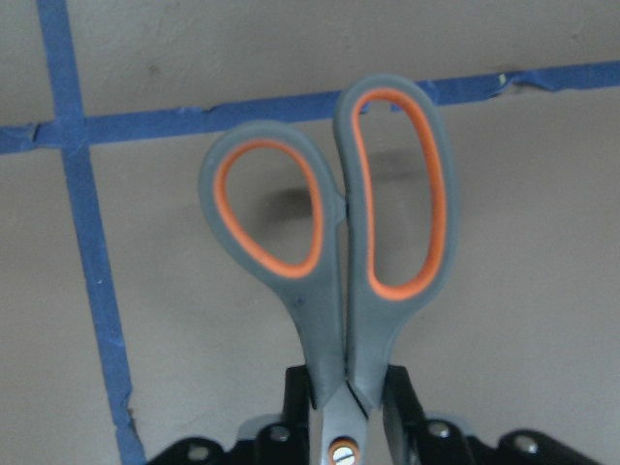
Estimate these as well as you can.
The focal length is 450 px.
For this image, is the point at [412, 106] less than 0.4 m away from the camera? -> Yes.
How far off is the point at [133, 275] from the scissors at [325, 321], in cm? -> 8.5 cm.
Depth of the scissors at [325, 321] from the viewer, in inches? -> 5.2 in.
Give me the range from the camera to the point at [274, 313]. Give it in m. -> 0.183 m.
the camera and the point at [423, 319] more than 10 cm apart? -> Yes.
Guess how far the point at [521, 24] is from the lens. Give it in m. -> 0.176 m.
